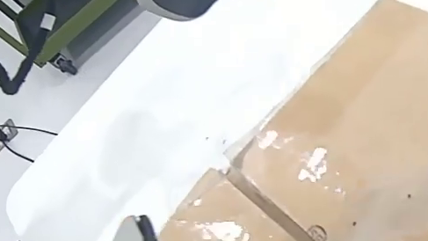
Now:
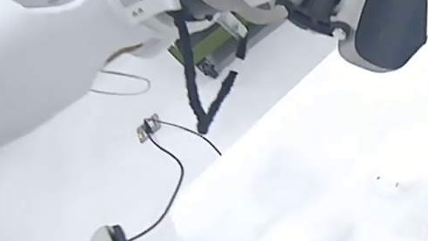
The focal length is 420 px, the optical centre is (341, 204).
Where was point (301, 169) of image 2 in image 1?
[139, 140]
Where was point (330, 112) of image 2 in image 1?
[164, 80]
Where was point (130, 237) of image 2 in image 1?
out of view
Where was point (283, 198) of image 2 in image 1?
[122, 171]
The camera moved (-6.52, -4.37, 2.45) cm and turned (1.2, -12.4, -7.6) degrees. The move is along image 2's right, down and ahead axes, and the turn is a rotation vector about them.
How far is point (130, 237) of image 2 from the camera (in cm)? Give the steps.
Match in image 1: out of view, so can't triangulate
Estimated depth ≈ 150.6 cm
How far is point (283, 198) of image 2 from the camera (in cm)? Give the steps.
Match in image 1: (122, 171)
Lens distortion: small
Corrected for the turn = (122, 171) rotated by (-1.2, 12.4, 7.6) degrees = (232, 162)
Shift in x = 232 − 283 = -51 px
Pixels from centre = 232 − 341 = -109 px
Depth = (focal length × move right − pixels from centre × move ahead) ÷ shift = (420 × (-6.52) − (-109) × 2.45) ÷ (-51) = (-2738.4 − (-267.05)) ÷ (-51) = -2471.35 ÷ (-51) = 48.5 cm
